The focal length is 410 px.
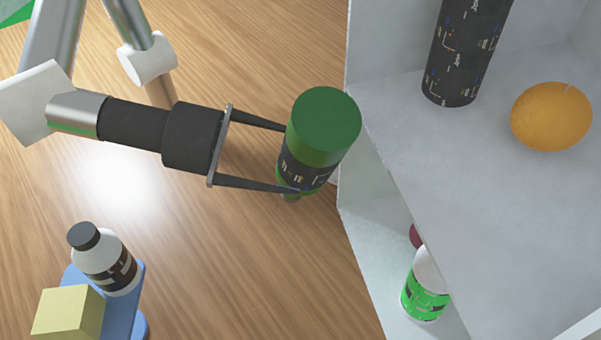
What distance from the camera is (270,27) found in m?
1.027

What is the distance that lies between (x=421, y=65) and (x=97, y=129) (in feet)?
1.192

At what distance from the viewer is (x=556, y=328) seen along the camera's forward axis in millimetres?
304

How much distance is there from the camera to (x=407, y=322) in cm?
56.5

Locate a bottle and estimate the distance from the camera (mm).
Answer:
[316, 139], 333 mm

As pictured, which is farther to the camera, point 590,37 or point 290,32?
point 290,32

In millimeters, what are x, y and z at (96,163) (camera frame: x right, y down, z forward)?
(-382, -13, 772)

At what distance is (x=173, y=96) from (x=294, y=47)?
35.7 cm

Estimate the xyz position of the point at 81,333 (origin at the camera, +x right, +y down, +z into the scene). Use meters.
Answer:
(-0.238, 0.179, 0.450)

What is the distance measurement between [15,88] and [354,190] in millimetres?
459

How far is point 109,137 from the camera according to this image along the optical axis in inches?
16.48

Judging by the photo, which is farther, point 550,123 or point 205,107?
point 205,107

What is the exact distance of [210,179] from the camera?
41.9cm

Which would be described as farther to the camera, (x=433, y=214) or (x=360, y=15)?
(x=360, y=15)

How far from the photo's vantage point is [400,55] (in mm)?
466

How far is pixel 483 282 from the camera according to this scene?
327 millimetres

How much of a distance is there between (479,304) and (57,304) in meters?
0.430

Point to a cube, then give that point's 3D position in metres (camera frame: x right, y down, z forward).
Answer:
[69, 314], at (-0.250, 0.156, 0.447)

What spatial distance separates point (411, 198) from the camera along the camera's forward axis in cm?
37.9
